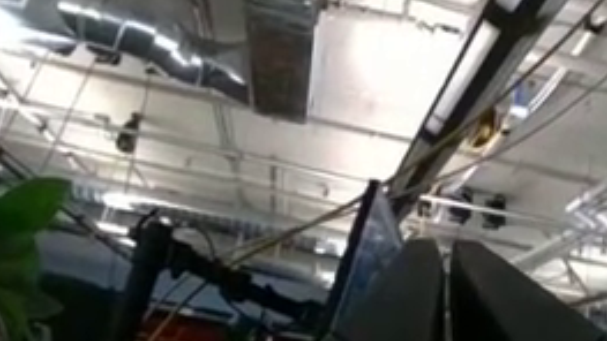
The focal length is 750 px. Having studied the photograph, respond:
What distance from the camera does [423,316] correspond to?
7.8cm

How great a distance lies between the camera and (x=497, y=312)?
79 mm

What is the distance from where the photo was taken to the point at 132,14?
3.834 metres

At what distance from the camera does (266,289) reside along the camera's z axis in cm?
148.9

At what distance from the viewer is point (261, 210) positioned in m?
5.798

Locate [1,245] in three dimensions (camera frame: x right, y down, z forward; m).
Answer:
(-0.111, 0.028, 0.290)

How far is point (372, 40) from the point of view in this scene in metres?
3.555

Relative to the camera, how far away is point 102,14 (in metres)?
3.780

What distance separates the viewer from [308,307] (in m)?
1.505

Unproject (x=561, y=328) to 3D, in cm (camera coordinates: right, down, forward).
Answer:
(2.6, 1.6, 7.5)

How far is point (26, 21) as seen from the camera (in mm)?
3772
